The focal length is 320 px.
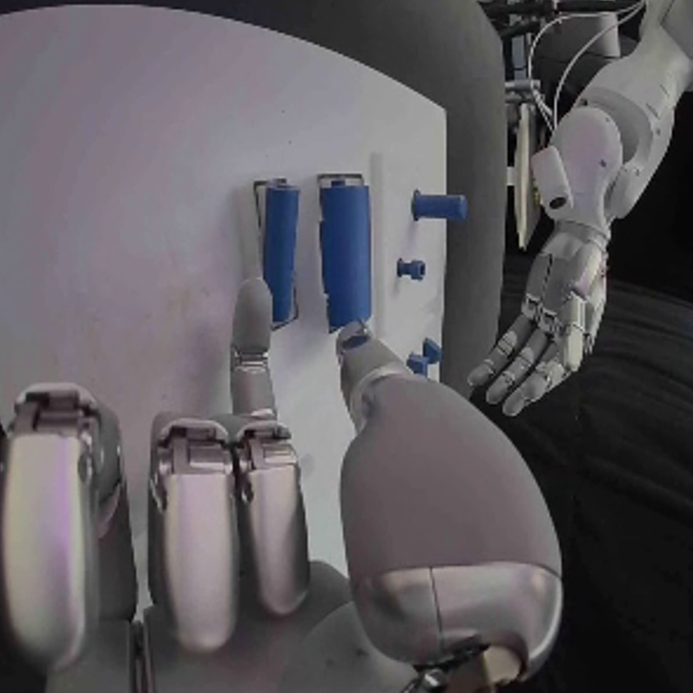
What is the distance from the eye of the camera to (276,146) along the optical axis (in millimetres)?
145

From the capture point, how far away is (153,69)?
0.090 meters

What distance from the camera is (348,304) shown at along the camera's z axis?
167 millimetres

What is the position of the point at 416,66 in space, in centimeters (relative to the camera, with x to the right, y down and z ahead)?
(7.2, -21.3, 25.8)

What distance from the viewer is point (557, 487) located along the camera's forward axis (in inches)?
29.42

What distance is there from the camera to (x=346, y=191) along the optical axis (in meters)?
0.149

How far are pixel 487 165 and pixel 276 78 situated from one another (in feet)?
1.531

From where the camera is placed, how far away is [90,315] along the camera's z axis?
0.287 ft

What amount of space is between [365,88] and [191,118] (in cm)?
13.4

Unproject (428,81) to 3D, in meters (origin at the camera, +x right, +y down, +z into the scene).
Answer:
(0.089, -0.217, 0.280)

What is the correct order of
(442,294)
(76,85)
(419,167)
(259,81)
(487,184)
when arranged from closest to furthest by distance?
(76,85)
(259,81)
(419,167)
(442,294)
(487,184)

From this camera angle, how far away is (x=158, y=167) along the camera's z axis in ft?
0.330

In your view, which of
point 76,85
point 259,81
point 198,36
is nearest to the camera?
point 76,85

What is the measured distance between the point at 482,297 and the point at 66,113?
1.927 ft

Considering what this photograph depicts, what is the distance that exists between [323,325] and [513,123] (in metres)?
1.855

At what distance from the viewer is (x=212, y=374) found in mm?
135

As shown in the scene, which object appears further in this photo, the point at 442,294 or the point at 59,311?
the point at 442,294

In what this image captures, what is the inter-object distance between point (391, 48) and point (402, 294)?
16.8 cm

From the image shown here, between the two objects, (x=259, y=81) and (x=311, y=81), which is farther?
(x=311, y=81)

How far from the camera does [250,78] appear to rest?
0.412ft

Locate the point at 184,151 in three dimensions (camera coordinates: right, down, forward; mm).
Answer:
(-63, -65, 108)

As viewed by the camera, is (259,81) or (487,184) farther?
(487,184)

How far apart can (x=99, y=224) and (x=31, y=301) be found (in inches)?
1.27
